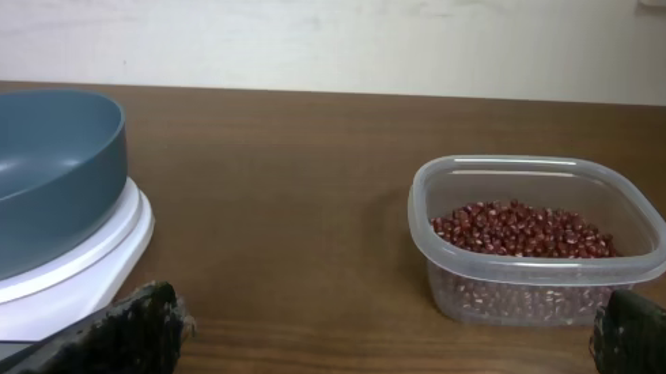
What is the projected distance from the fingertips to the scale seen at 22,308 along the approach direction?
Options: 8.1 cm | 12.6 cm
12.6 cm

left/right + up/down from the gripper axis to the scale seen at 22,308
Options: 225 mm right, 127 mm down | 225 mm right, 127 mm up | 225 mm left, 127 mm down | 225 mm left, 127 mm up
225 mm left, 127 mm down

